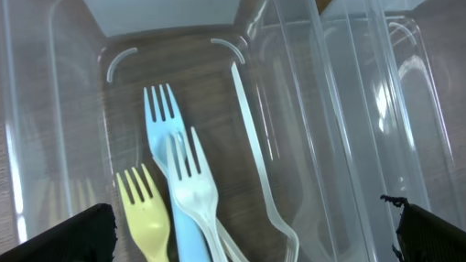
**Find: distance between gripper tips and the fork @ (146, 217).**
It's 124 millimetres.

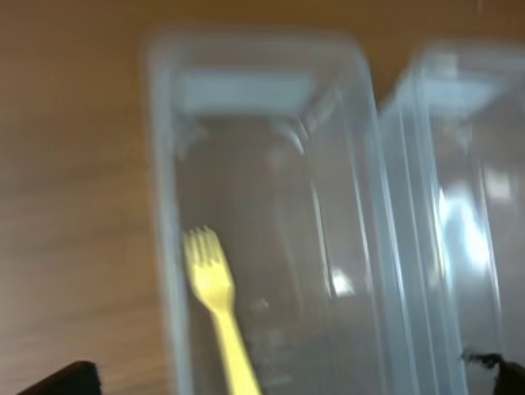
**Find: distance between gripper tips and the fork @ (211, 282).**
It's 224 millimetres.

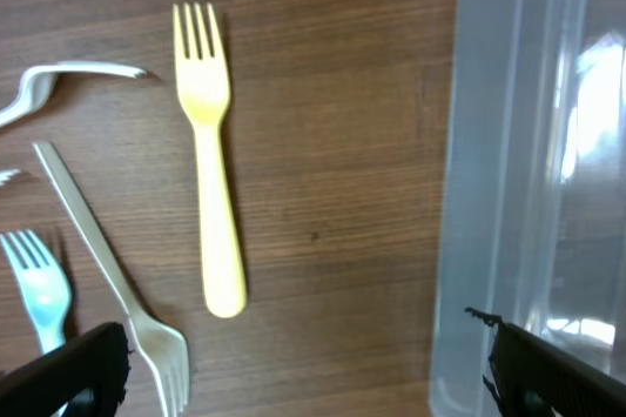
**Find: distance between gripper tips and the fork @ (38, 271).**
It's 188 millimetres.

